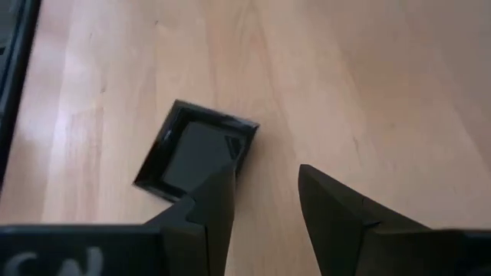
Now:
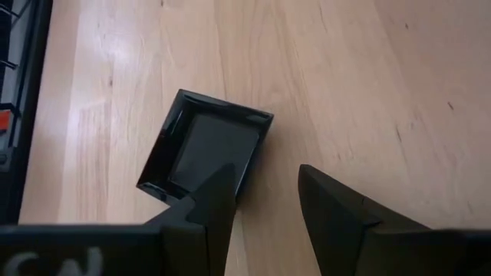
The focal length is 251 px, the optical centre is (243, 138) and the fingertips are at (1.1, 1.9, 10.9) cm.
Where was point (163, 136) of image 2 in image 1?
[159, 140]
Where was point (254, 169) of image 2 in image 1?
[242, 170]
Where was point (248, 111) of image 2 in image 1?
[237, 120]
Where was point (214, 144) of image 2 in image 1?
[206, 148]
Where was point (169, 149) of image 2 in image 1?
[163, 152]
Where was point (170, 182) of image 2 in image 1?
[163, 182]
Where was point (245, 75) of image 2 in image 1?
[233, 90]
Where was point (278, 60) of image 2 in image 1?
[262, 80]
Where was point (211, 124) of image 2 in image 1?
[203, 131]
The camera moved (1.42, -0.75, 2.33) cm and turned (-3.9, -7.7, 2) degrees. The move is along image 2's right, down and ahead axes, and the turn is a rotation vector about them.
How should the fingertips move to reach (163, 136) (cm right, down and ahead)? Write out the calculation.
Match in image 1: (159, 140)
Lens distortion: small
Corrected for the turn = (159, 140) rotated by (3.9, 7.7, -2) degrees = (195, 125)
Shift in x = 195 - 163 = 32 px
Pixels from centre = 195 - 243 = -48 px
Depth = (focal length · move right - pixels from centre · move ahead) / shift = (251 · 1.42 - (-48) · 2.33) / 32 = (356.42 - (-111.84)) / 32 = 468.26 / 32 = 14.6 cm
Right of the camera = (x - centre x) · depth / focal length = (163 - 243) · 14.6 / 251 = -4.7 cm
Down from the camera = (y - centre y) · depth / focal length = (136 - 138) · 14.6 / 251 = -0.1 cm
Offset = (right, down, depth) - fingertips = (-4.7, -0.1, 14.6) - (1.1, 1.9, 10.9) = (-5.8, -2.0, 3.7) cm
Between the fingers? no
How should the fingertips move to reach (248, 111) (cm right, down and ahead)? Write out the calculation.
Match in image 1: (237, 120)
Lens distortion: small
Corrected for the turn = (237, 120) rotated by (3.9, 7.7, -2) degrees = (270, 102)
Shift in x = 270 - 248 = 22 px
Pixels from centre = 270 - 243 = 27 px
Depth = (focal length · move right - pixels from centre · move ahead) / shift = (251 · 1.42 - 27 · 2.33) / 22 = (356.42 - 62.91) / 22 = 293.51 / 22 = 13.3 cm
Right of the camera = (x - centre x) · depth / focal length = (248 - 243) · 13.3 / 251 = 0.3 cm
Down from the camera = (y - centre y) · depth / focal length = (111 - 138) · 13.3 / 251 = -1.4 cm
Offset = (right, down, depth) - fingertips = (0.3, -1.4, 13.3) - (1.1, 1.9, 10.9) = (-0.8, -3.3, 2.4) cm
Between the fingers? no
